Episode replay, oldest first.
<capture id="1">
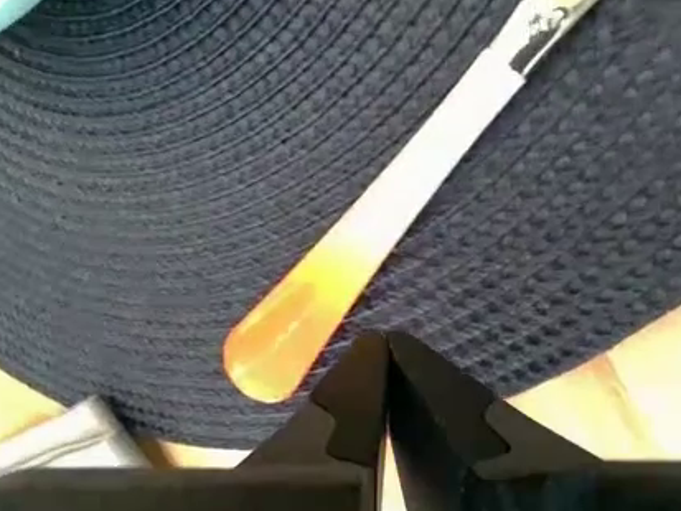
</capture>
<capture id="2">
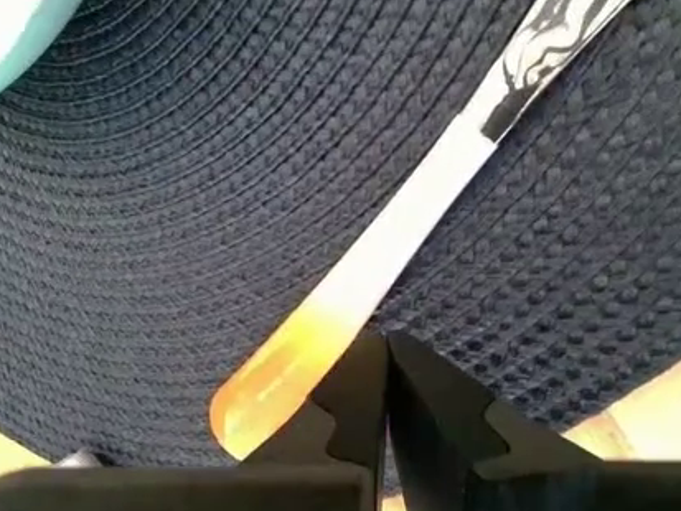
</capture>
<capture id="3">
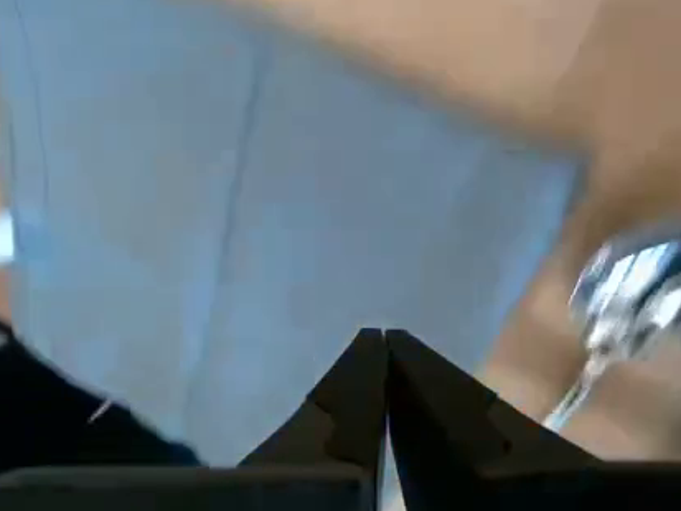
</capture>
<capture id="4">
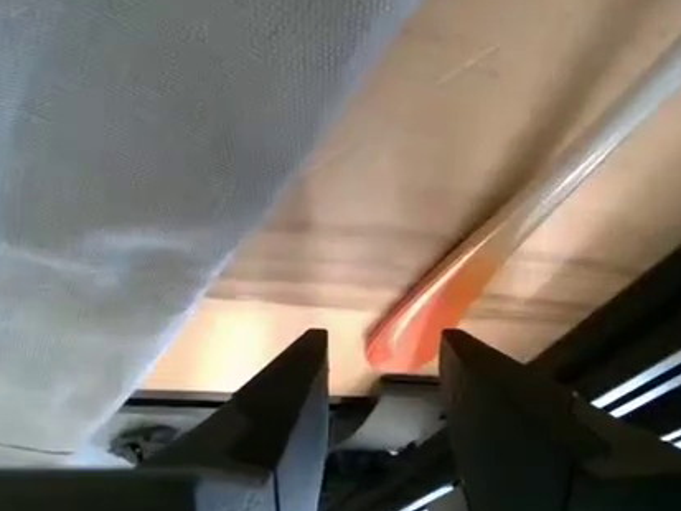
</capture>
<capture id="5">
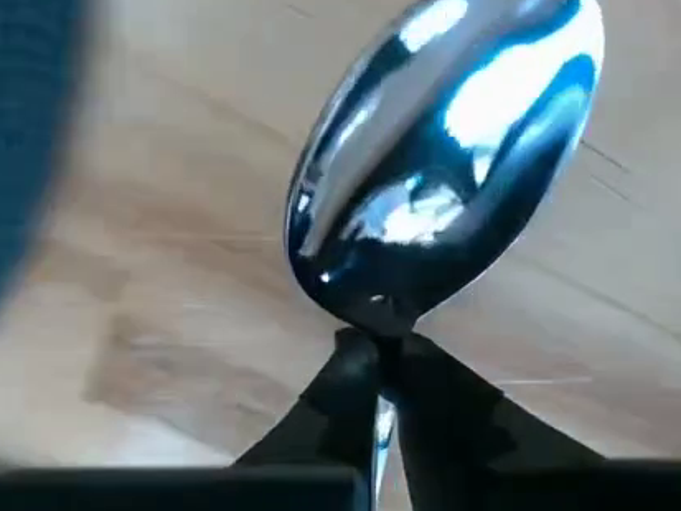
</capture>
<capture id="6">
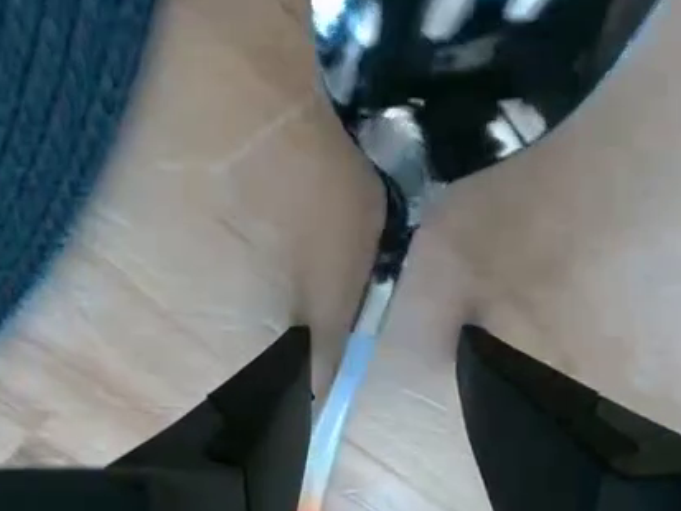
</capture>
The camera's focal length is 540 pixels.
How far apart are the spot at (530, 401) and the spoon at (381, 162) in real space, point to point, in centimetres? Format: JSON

{"estimate_cm": 4.3}

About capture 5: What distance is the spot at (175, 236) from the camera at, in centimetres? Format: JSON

{"estimate_cm": 11.1}

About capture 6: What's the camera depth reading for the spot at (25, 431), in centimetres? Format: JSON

{"estimate_cm": 12.1}

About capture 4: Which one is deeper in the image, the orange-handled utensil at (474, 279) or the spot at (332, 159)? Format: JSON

{"estimate": "orange-handled utensil at (474, 279)"}

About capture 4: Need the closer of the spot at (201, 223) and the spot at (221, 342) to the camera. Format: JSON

{"estimate": "spot at (201, 223)"}

